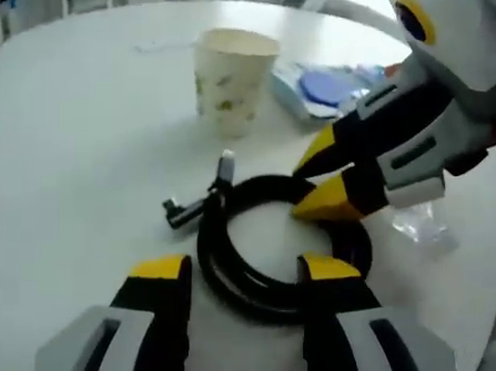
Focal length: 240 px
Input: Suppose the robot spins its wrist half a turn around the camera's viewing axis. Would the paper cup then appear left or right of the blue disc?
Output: Right
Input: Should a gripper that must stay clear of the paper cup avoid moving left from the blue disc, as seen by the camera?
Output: Yes
